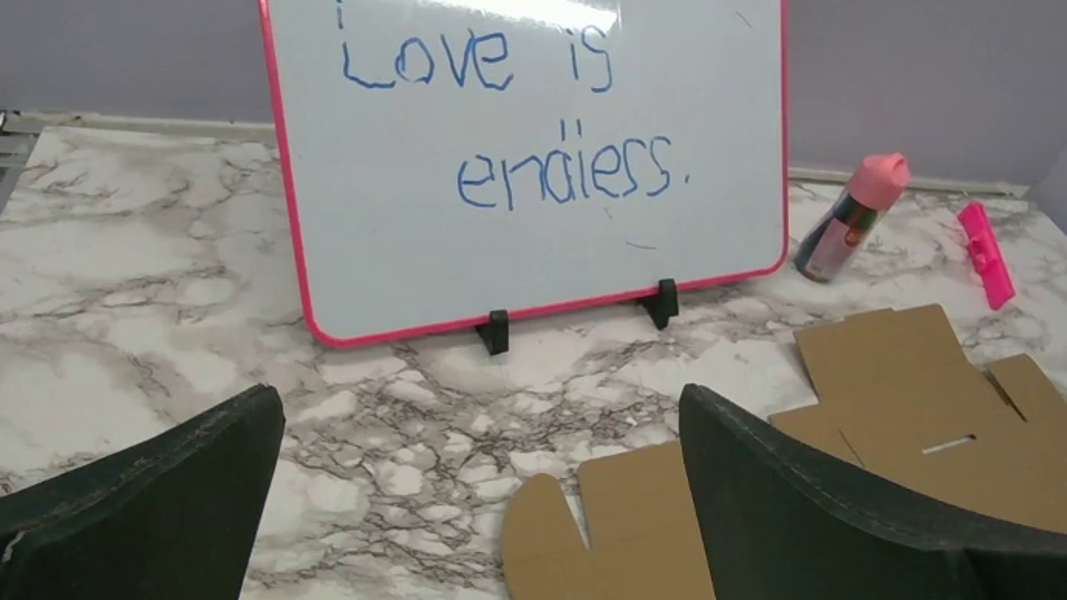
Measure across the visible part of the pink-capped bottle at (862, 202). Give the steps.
True size ~ 13.4 cm
Edges: (807, 277), (899, 154)
Size in pixels = sqrt((899 - 807)**2 + (277 - 154)**2) = 154 px
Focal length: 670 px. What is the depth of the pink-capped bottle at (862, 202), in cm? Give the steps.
Distance = focal length * true size / size in pixels = 670 * 13.4 / 154 = 58.3 cm
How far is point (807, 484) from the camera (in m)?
0.089
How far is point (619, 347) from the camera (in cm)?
53.8
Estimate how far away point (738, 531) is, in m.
0.112
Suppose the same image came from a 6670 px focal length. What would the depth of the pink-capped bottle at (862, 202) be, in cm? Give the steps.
Distance = focal length * true size / size in pixels = 6670 * 13.4 / 154 = 580.4 cm
